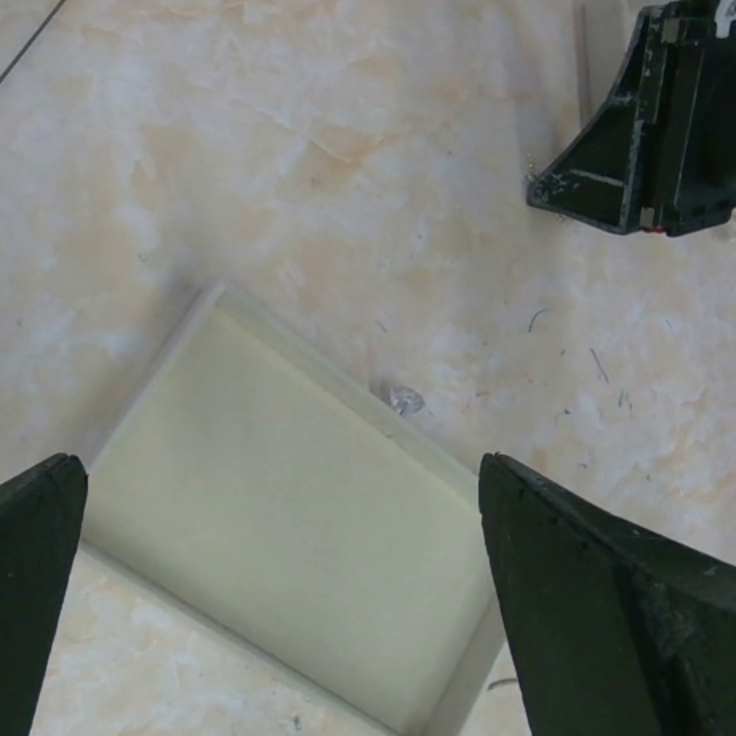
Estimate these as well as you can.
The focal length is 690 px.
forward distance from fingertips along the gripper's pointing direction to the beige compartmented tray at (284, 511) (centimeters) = 9.0
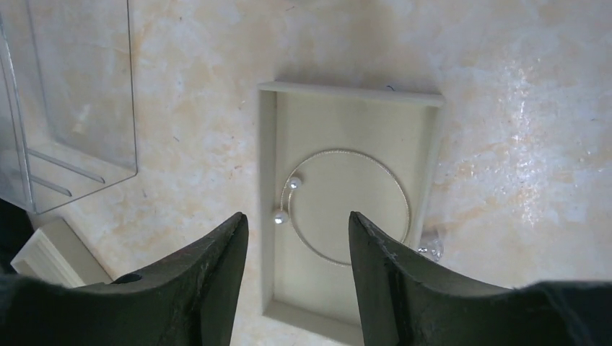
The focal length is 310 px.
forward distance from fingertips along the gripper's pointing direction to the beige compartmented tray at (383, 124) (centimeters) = 10.1
